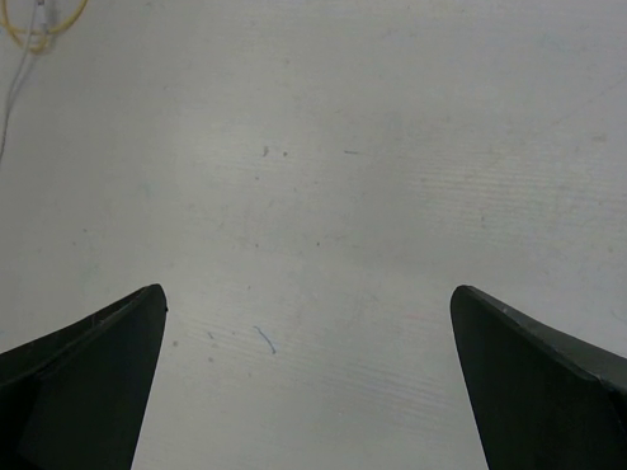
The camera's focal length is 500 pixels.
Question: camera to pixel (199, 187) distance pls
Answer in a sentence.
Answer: Seen from the camera, pixel (199, 187) lies at a depth of 37.4 cm.

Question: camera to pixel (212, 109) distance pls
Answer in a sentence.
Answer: Seen from the camera, pixel (212, 109) lies at a depth of 37.2 cm.

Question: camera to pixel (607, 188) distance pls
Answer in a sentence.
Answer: Seen from the camera, pixel (607, 188) lies at a depth of 29.0 cm.

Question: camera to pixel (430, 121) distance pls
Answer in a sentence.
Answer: Seen from the camera, pixel (430, 121) lies at a depth of 32.2 cm.

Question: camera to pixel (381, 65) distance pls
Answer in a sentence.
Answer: Seen from the camera, pixel (381, 65) lies at a depth of 33.3 cm.

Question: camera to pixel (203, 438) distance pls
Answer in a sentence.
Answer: Seen from the camera, pixel (203, 438) lies at a depth of 37.0 cm.

